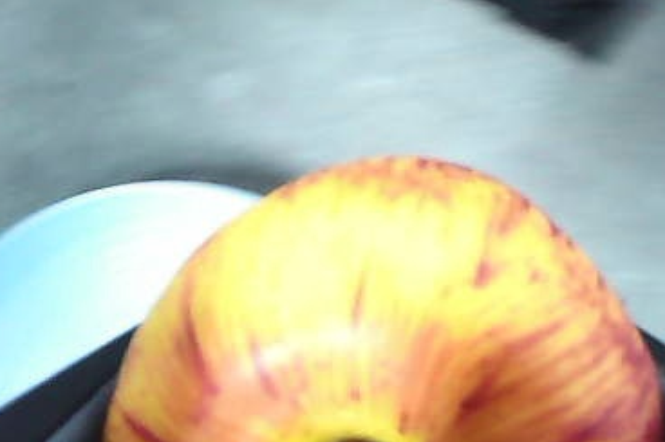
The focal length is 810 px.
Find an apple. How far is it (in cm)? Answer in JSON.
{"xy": [389, 363], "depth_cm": 8.2}
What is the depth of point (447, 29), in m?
0.309
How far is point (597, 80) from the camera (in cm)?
30.3
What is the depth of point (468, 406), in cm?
8.3
